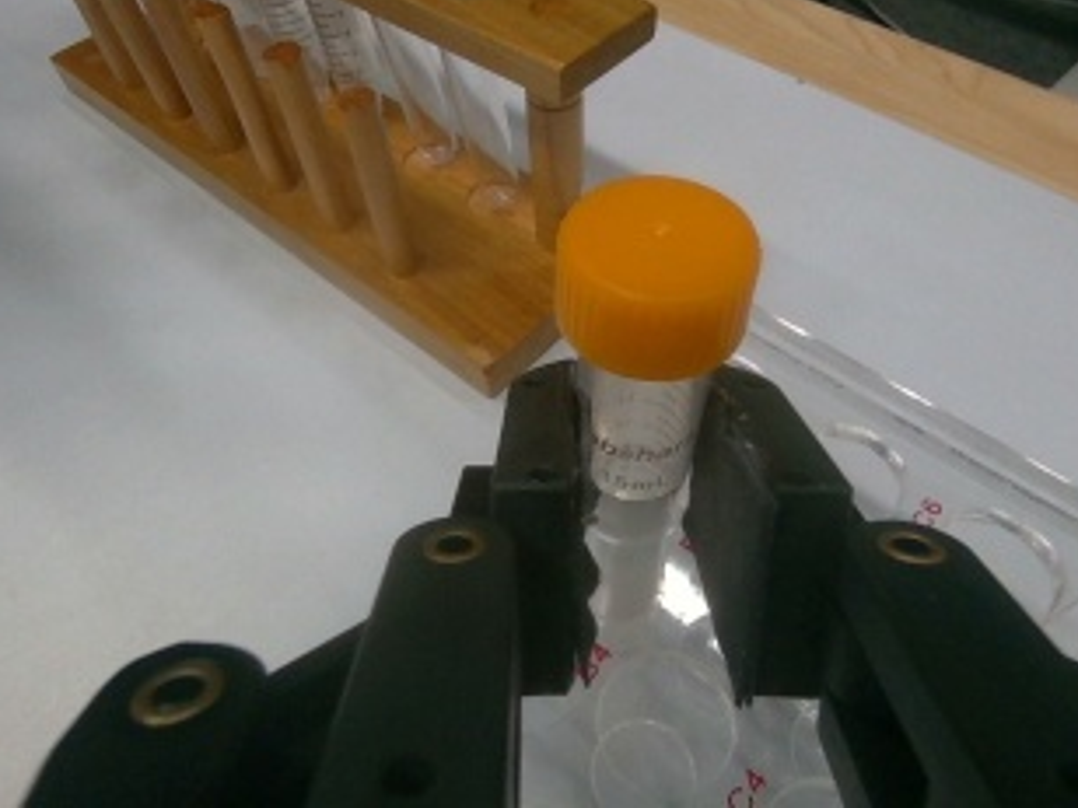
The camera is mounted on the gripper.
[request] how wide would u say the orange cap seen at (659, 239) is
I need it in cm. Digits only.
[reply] 1.6
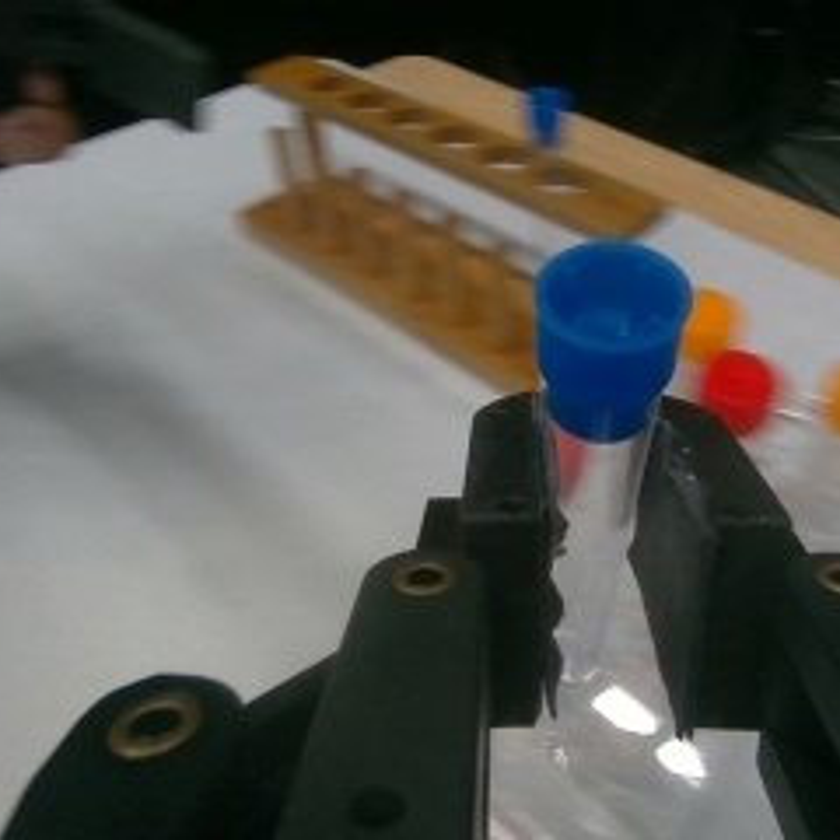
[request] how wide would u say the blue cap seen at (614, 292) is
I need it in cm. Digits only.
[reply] 1.2
